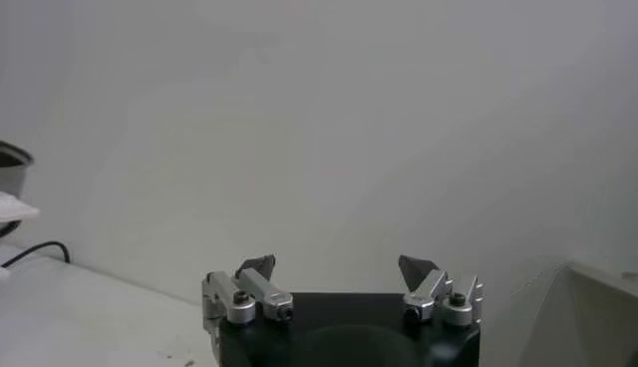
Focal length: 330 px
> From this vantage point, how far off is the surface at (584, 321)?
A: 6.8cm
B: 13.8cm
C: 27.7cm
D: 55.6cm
D: 55.6cm
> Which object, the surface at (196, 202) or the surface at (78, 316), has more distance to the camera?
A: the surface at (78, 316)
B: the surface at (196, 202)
B: the surface at (196, 202)
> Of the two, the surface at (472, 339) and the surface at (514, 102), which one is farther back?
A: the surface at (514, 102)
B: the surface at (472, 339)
A: the surface at (514, 102)
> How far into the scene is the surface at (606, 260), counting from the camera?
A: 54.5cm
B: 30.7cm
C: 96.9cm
A: 54.5cm
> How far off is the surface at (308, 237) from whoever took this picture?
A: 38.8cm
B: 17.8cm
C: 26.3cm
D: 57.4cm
D: 57.4cm
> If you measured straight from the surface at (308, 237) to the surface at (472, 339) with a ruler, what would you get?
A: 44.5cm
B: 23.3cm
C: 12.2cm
A: 44.5cm
